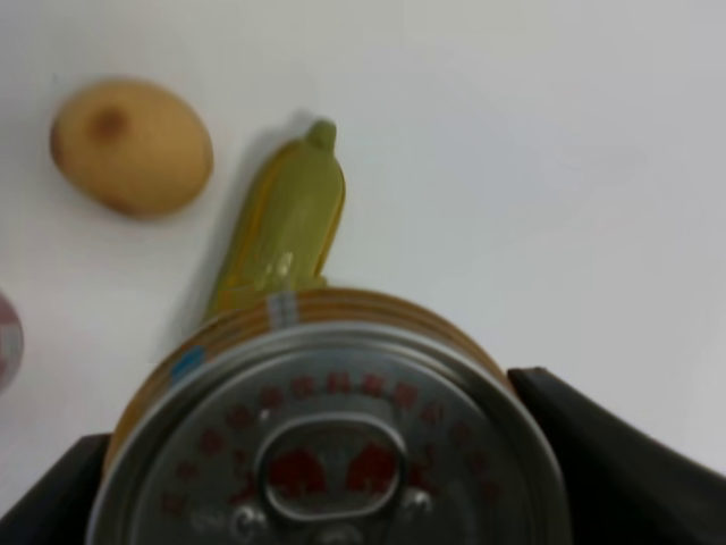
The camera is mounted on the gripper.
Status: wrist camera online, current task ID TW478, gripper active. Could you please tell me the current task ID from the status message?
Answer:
TW478
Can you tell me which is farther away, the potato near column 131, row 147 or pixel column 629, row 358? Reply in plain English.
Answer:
For the potato near column 131, row 147 versus pixel column 629, row 358, the deeper object is pixel column 629, row 358.
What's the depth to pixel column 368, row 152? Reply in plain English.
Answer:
From where the picture was taken, pixel column 368, row 152 is about 35.7 centimetres away.
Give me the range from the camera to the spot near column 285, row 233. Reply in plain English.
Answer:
Looking through the camera, the spot near column 285, row 233 is about 31.2 centimetres away.
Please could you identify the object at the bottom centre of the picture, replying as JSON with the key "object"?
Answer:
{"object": "drink can"}
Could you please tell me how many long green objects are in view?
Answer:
There is one long green object in view.
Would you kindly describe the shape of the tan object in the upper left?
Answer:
It is a rounded oval, a bit like an egg.
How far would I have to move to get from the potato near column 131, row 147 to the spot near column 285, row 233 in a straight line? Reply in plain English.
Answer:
Taking depth into account, the potato near column 131, row 147 and the spot near column 285, row 233 are 7.8 centimetres apart.
